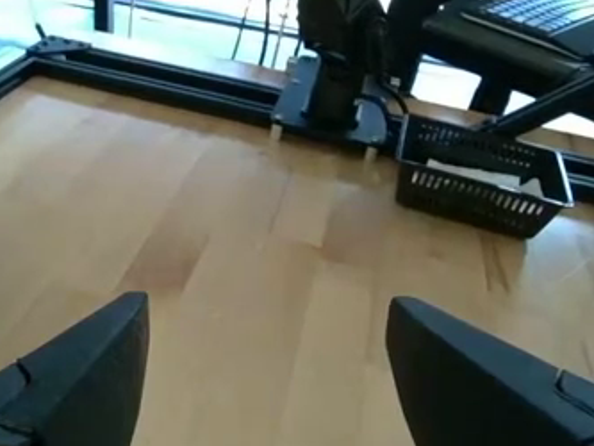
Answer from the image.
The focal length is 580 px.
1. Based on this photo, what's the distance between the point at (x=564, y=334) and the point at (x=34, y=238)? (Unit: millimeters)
425 millimeters.
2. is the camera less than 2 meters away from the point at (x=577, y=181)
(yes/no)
Yes.
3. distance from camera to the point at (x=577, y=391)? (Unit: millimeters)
75 millimeters.
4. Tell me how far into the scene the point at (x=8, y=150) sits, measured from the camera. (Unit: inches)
20.9 inches.
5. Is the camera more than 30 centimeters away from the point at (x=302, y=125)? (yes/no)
Yes.
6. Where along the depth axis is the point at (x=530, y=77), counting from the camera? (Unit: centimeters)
82.4 centimeters.
